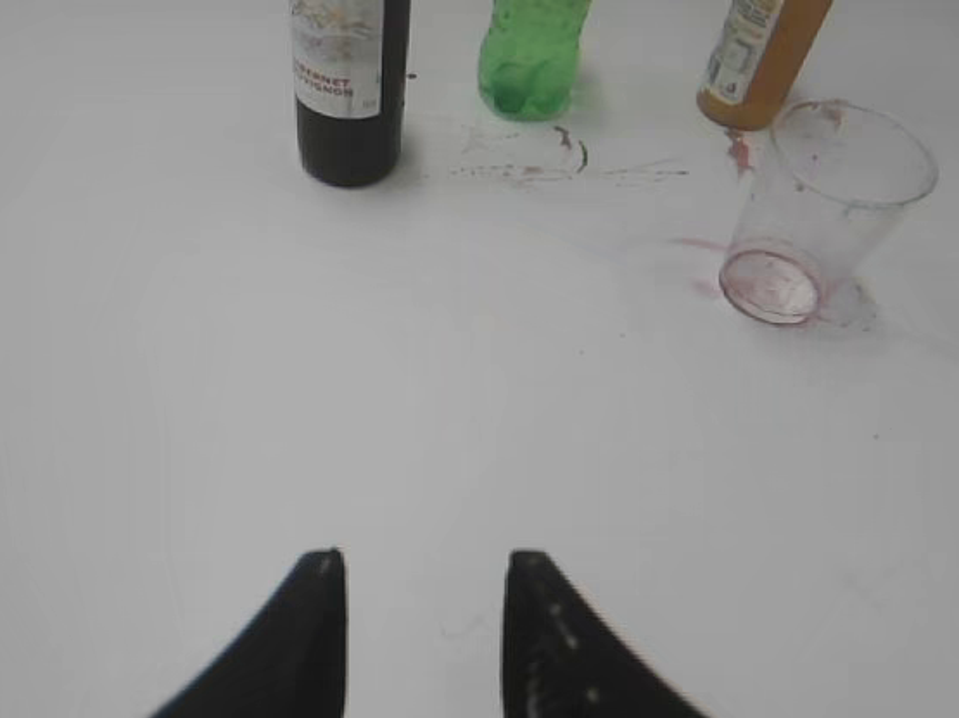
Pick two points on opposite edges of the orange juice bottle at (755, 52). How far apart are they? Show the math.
True size: about 5.4 cm
Edge pixels: (718, 35), (798, 73)
Apparent size = sqrt((798 - 718)^2 + (73 - 35)^2) = 89 px
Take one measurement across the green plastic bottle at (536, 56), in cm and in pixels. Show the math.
True size: about 6.2 cm
Edge pixels: (481, 45), (577, 65)
Apparent size = sqrt((577 - 481)^2 + (65 - 45)^2) = 98 px
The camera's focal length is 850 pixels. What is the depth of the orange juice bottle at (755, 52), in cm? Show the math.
Distance from the camera = focal length * true size / apparent size = 850 * 5.4 / 89 = 51.6 cm
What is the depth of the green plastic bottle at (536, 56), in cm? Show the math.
Distance from the camera = focal length * true size / apparent size = 850 * 6.2 / 98 = 53.8 cm
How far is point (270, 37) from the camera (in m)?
0.61
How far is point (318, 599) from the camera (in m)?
0.10
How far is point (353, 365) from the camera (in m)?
0.42
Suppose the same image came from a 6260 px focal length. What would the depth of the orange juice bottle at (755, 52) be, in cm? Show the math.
Distance from the camera = focal length * true size / apparent size = 6260 * 5.4 / 89 = 379.8 cm
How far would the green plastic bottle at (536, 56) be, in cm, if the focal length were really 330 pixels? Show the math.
Distance from the camera = focal length * true size / apparent size = 330 * 6.2 / 98 = 20.9 cm
